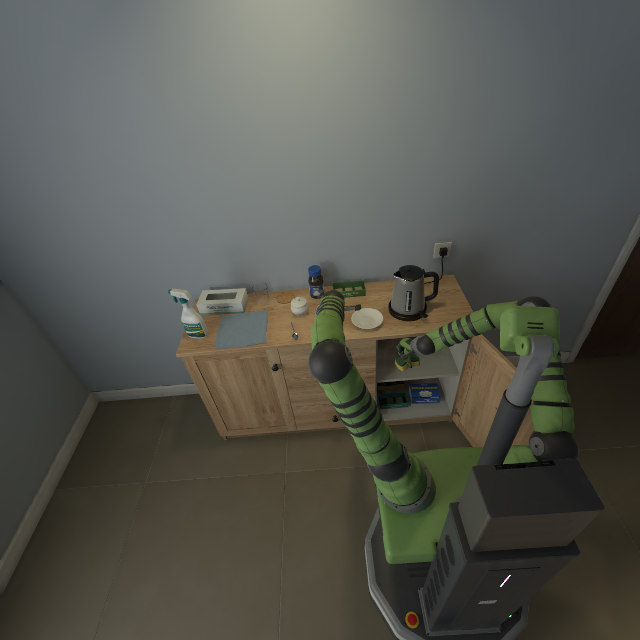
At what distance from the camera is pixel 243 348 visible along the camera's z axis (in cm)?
170.4

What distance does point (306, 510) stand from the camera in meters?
1.91

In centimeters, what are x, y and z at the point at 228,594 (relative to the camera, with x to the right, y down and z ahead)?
(-41.3, 123.8, 167.3)

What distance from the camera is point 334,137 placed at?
1513 mm

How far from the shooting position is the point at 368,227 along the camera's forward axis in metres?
1.78

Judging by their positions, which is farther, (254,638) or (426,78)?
(254,638)

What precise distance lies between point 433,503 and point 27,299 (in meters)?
2.22

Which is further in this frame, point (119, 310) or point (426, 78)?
point (119, 310)

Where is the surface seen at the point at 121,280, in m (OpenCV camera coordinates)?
(-1.038, -0.207, 1.940)

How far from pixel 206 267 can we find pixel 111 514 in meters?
1.42

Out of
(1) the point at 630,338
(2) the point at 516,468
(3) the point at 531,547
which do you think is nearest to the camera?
(2) the point at 516,468

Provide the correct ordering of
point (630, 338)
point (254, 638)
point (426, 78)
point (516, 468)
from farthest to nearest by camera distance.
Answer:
point (630, 338) → point (254, 638) → point (426, 78) → point (516, 468)

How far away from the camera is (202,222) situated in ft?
5.71

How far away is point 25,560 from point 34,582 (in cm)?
14.2

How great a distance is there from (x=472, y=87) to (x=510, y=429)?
129.3 centimetres

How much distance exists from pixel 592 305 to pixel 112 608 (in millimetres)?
2915

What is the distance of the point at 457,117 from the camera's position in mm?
1478

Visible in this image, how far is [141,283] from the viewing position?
77.03 inches

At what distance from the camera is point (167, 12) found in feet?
4.07

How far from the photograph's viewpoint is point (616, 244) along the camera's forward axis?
6.196 ft

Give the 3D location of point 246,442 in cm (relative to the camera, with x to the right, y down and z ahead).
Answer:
(-44.4, 74.0, 224.1)

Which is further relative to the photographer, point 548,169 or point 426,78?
point 548,169

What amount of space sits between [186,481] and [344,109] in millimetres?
2033
